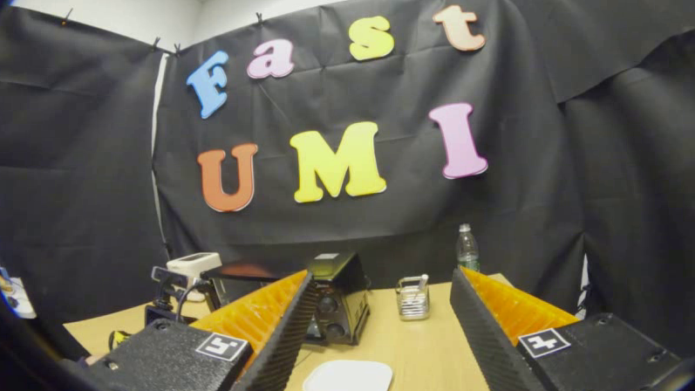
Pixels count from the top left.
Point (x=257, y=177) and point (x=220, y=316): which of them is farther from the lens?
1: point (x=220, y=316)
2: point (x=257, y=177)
2
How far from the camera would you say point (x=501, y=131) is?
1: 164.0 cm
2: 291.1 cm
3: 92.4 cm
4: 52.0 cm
3
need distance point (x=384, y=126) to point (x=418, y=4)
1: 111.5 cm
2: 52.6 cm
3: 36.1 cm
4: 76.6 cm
4
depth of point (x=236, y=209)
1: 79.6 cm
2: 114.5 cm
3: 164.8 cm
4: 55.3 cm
2
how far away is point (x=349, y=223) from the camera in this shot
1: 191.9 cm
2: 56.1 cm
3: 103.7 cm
3
